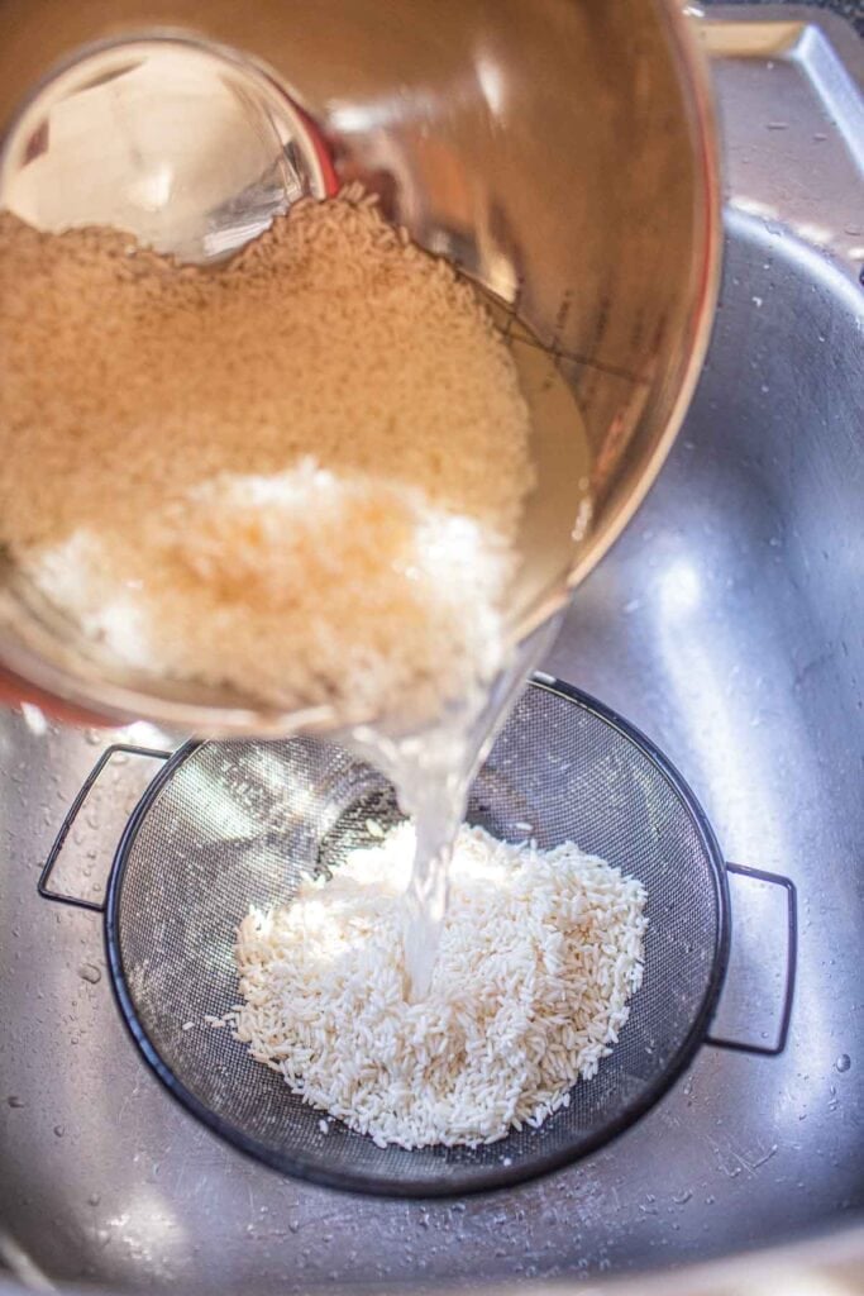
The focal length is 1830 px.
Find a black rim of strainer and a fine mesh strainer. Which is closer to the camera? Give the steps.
Black rim of strainer: pixel (493, 1175), depth ≈ 64.2 cm
Fine mesh strainer: pixel (309, 827), depth ≈ 76.6 cm
Compare the depths: 64.2 < 76.6
Closer to the camera: black rim of strainer
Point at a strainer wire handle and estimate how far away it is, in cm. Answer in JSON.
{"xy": [791, 970], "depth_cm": 67.2}
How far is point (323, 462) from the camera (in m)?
0.594
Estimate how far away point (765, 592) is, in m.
0.787
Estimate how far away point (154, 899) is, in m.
0.698
